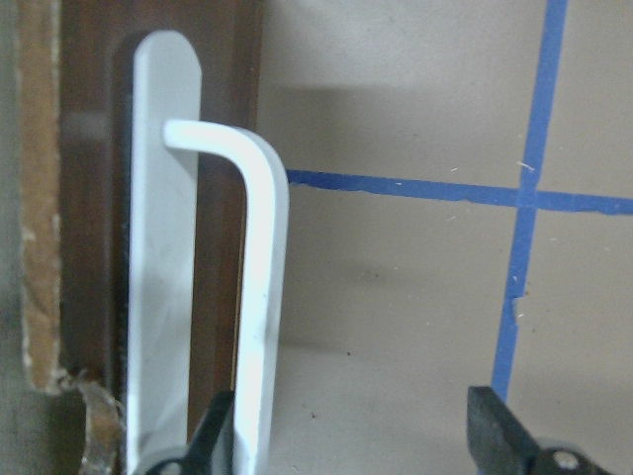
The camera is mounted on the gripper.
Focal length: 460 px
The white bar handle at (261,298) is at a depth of 4.6 inches.
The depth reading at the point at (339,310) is 11.1 inches.
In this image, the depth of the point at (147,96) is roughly 4.5 inches.
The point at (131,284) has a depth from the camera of 4.6 inches.
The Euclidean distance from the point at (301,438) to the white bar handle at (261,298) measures 8.6 inches.
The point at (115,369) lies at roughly 4.6 inches from the camera.
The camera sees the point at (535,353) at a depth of 10.0 inches.
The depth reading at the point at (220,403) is 5.5 inches.
